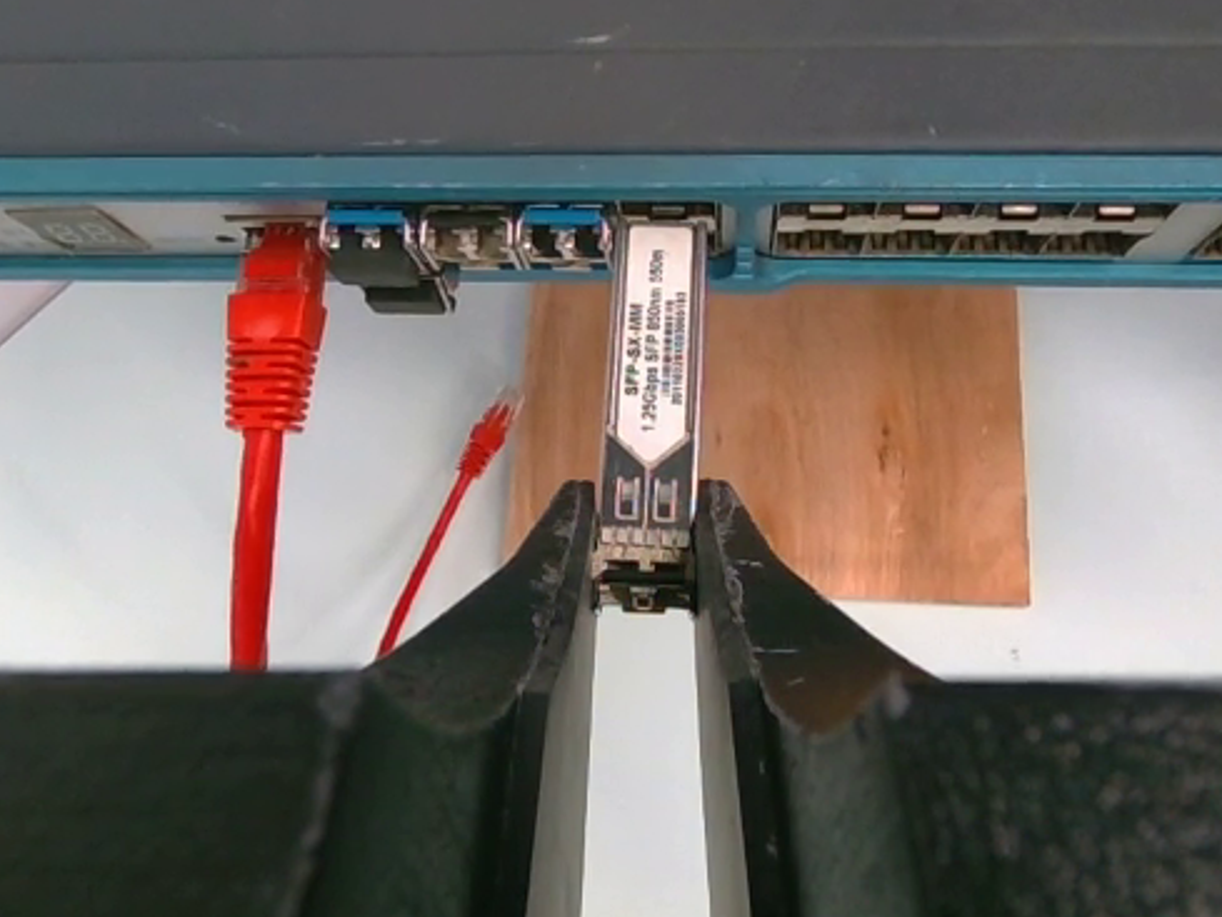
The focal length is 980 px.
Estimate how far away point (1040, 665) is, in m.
0.40
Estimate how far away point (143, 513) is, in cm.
45.2
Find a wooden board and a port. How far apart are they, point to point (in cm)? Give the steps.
Wooden board: pixel (863, 406), depth ~ 42.0 cm
Port: pixel (808, 228), depth ~ 15.2 cm
Offset in the image plane ~ 7.3 cm
Depth offset = 42.0 - 15.2 = 26.8 cm
Distance = sqrt(offset in the image plane**2 + depth offset**2) = sqrt(7.3**2 + 26.8**2) = 27.8 cm
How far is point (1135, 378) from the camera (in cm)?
42.3
